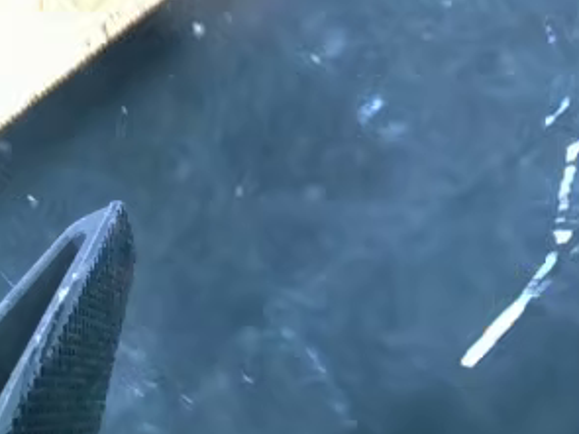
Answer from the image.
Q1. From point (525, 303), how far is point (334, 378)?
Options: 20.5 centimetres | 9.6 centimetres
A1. 9.6 centimetres

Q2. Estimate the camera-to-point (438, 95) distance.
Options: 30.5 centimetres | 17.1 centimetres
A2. 30.5 centimetres

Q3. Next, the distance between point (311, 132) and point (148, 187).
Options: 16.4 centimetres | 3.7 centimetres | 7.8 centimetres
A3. 7.8 centimetres

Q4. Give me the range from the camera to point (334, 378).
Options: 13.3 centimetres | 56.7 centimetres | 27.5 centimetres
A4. 27.5 centimetres

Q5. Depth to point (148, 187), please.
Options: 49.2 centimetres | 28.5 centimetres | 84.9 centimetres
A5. 28.5 centimetres

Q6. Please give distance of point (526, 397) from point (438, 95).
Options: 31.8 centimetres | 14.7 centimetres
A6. 14.7 centimetres

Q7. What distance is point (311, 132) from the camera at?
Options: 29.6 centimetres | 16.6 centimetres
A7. 29.6 centimetres

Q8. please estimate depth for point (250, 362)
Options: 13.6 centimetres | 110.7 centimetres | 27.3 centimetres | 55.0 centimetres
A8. 27.3 centimetres

